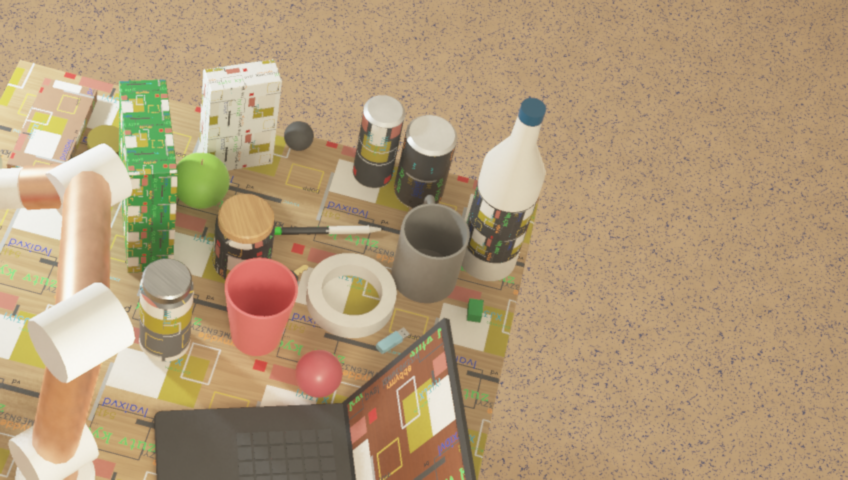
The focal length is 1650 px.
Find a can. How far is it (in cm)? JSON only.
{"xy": [425, 160], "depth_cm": 207.1}
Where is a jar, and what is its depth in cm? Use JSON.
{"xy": [165, 309], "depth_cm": 187.1}
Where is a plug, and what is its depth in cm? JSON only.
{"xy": [392, 340], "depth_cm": 202.2}
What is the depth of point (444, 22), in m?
3.623
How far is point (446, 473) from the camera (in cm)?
175.5
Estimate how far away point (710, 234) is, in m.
3.387
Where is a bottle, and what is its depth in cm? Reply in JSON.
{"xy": [506, 197], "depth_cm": 196.6}
